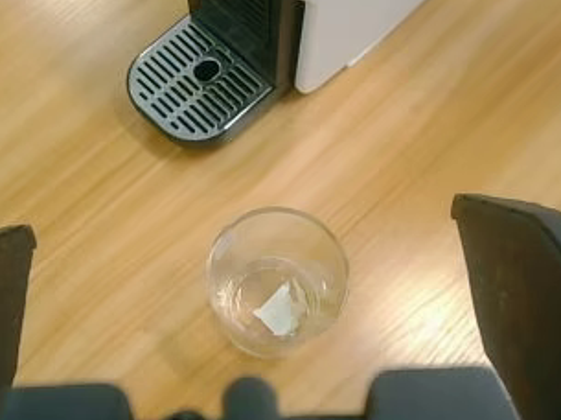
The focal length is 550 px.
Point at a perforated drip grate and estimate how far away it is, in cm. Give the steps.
Location: (192, 87)
Opposite edges: (159, 126), (229, 48)
Apparent size = sqrt((229 - 159)^2 + (126 - 48)^2) = 105 px
Real size: about 7.4 cm
Depth = focal length * real size / apparent size = 550 * 7.4 / 105 = 38.8 cm
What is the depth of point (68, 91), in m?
0.395
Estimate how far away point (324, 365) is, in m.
0.340
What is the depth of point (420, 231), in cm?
36.4
